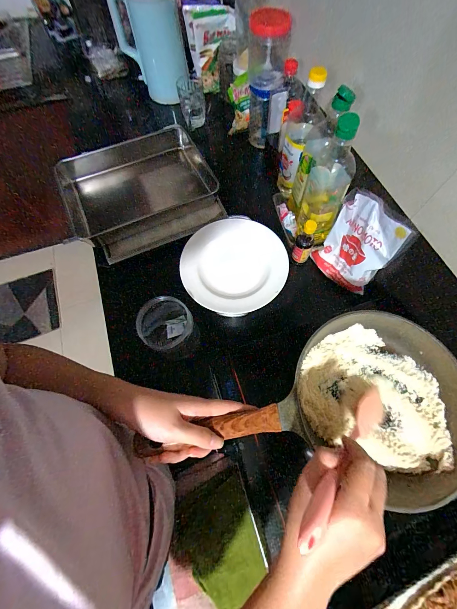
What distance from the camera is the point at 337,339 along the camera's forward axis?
1.387 ft

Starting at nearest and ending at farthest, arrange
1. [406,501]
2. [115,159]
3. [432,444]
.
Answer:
[406,501] → [432,444] → [115,159]

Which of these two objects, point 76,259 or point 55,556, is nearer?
point 55,556

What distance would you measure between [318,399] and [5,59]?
184.2cm

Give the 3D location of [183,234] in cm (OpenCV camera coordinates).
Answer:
(-11.0, -17.9, 64.4)

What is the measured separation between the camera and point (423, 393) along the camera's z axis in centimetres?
39.5

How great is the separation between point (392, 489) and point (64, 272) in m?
2.192

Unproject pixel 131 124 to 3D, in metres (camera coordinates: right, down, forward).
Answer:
(-0.441, -0.824, 1.142)

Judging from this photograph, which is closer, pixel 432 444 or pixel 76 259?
pixel 432 444

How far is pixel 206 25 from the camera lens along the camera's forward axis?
2.493ft

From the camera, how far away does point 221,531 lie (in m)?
0.446

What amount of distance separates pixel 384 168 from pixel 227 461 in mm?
589

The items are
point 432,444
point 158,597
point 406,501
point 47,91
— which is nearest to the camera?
point 406,501

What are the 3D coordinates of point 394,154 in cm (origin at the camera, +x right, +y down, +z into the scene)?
(28.5, -25.8, 40.9)

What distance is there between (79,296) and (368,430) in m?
2.065

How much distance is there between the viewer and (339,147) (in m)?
0.415

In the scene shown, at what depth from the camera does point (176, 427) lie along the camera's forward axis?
29.5cm

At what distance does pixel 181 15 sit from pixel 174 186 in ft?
2.035

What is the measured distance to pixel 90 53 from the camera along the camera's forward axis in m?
0.924

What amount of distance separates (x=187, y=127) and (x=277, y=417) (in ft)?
3.105

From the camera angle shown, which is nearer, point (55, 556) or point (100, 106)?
point (55, 556)

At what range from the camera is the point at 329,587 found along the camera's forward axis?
237 mm

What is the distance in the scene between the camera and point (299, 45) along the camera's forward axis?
0.554 m
